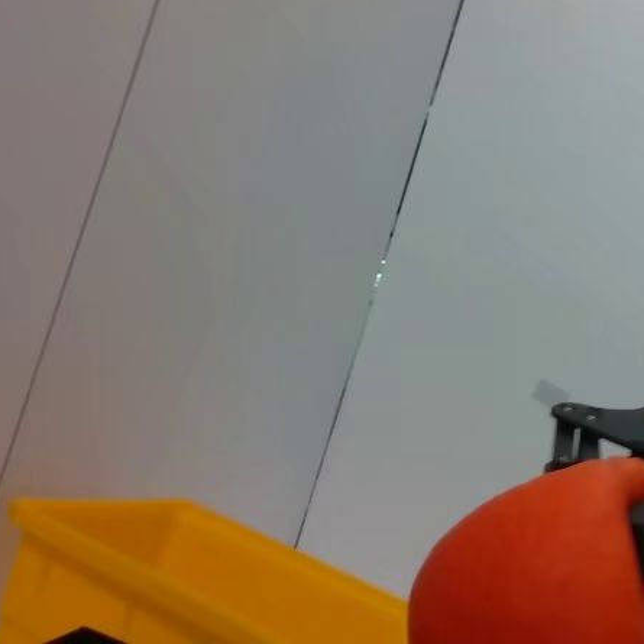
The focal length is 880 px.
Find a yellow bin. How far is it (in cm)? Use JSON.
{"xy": [145, 572], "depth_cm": 42.2}
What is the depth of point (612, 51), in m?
0.871
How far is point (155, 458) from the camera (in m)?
0.633
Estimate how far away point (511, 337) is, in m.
0.851
